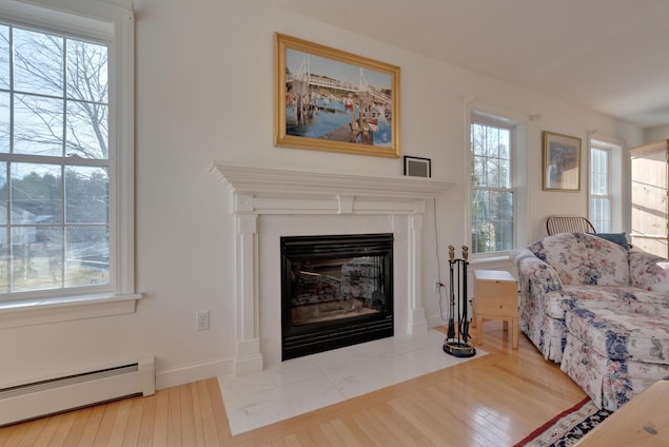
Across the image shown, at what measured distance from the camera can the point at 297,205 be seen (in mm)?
2113

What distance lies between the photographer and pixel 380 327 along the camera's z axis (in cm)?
248

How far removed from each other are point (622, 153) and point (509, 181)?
8.12 feet

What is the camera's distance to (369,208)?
238 centimetres

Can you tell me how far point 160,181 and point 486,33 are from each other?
265cm

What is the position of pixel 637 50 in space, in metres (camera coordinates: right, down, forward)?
(2.67, -1.53, 2.58)

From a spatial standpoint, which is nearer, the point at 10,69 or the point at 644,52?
the point at 10,69

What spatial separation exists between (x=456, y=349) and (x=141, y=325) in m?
2.13

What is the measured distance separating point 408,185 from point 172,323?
6.30ft

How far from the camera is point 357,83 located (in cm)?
237

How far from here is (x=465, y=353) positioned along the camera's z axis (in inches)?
85.0

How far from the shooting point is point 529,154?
11.2 ft

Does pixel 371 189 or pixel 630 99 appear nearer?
pixel 371 189

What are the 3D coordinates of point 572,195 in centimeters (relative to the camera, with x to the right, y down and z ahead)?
(311, -37, 383)

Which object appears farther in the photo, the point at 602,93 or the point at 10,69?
the point at 602,93

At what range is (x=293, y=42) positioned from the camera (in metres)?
2.10

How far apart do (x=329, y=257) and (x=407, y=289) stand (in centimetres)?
79

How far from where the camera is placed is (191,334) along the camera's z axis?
1859 millimetres

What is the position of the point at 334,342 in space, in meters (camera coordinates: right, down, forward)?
(0.00, 0.93, 2.30)

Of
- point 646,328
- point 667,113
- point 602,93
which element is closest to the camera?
point 646,328

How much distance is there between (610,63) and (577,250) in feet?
6.03

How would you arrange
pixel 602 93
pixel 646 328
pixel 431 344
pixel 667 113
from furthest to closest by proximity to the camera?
pixel 667 113 > pixel 602 93 > pixel 431 344 > pixel 646 328

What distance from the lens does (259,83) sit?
2.03 metres
